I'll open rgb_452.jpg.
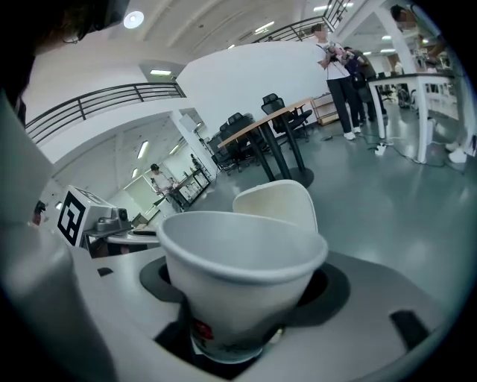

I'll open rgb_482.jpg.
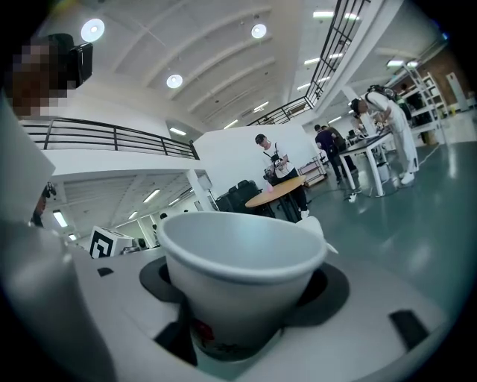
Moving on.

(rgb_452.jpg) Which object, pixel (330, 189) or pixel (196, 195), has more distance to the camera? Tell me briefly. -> Pixel (196, 195) is further.
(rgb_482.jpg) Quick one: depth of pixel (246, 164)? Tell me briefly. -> It's about 12.4 feet away.
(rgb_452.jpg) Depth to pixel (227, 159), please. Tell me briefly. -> Somewhere near 8.2 feet.
